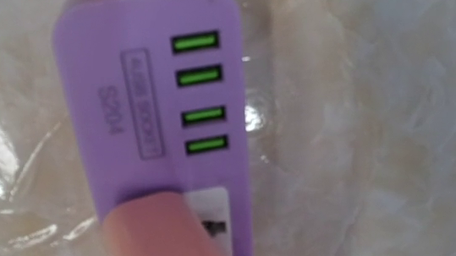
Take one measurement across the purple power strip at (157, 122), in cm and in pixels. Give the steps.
Actual span ~ 4.7 cm
Edges: (74, 127), (243, 117)
Span in the image = sqrt((243 - 74)**2 + (127 - 117)**2) = 169 px
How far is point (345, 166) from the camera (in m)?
0.174
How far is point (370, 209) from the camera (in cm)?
18.8
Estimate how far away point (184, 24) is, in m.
0.107
